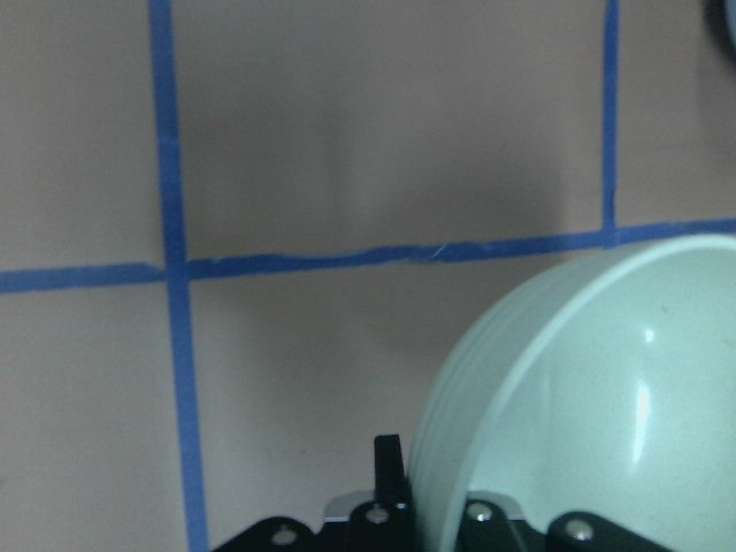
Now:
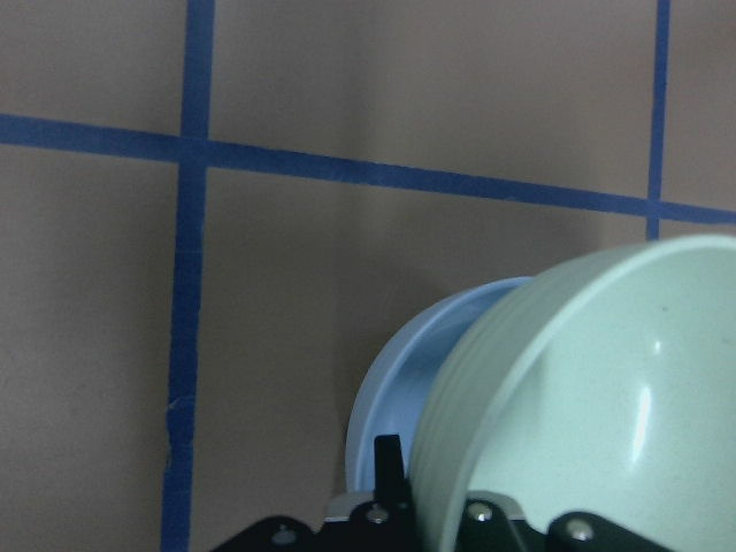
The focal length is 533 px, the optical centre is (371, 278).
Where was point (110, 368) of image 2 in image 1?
out of view
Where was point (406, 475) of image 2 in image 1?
on the gripper
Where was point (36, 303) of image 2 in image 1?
out of view
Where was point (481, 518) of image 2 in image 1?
on the gripper
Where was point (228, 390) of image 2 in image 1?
out of view
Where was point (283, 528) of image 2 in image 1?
on the gripper
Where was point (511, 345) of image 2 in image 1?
moved
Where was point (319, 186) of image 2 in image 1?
out of view
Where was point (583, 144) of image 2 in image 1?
out of view
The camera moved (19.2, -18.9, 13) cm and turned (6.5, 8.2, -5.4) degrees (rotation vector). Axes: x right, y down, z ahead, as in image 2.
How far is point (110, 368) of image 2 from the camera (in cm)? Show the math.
Match in image 1: out of view, so can't triangulate
Depth by eye ~ 19.1 cm
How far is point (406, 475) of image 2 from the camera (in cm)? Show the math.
Match in image 1: it moves with the camera, so can't triangulate
Depth by eye ~ 13.5 cm
